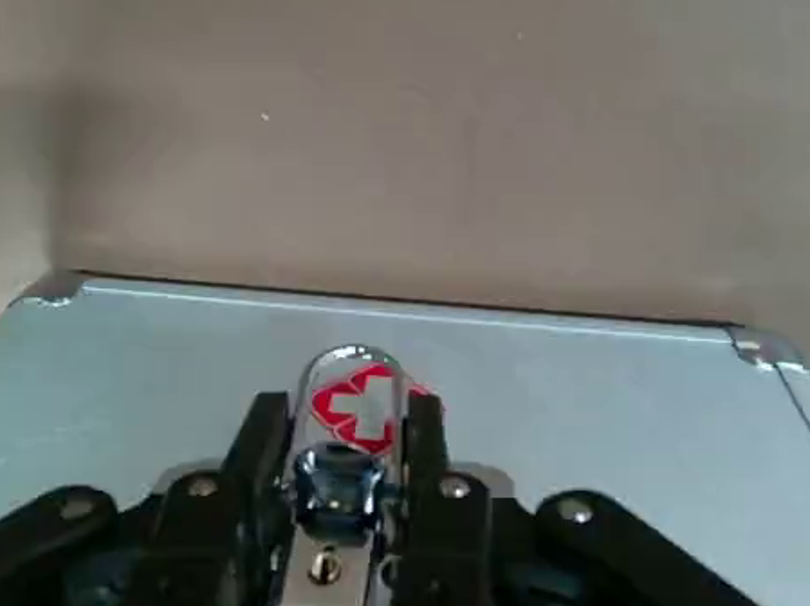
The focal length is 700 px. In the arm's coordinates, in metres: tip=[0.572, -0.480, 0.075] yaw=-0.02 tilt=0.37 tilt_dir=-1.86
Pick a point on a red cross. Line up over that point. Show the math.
Red cross: at (358, 404)
Where the gripper would land: (351, 424)
Offset right in the picture ≈ 0.000 m
Offset up in the picture ≈ -0.001 m
Picture right, in the arm's axes = (cos(yaw), sin(yaw)) = (cos(-0.02), sin(-0.02)) = (1.000, -0.020)
Picture up, in the arm's axes = (-sin(yaw), cos(yaw)) = (0.020, 1.000)
Move = offset right × picture right + offset up × picture up = 0.000 × (1.000, -0.020) + (-0.001) × (0.020, 1.000) = (0.000, -0.001) m
Goal = tip + move = (0.572, -0.480) + (0.000, -0.001) = (0.572, -0.481) m
Distance to move = √(0.000² + (-0.001)²) = 0.001 m
Already lined up (within 0.02 m)? 0.001 < 0.02, so yes
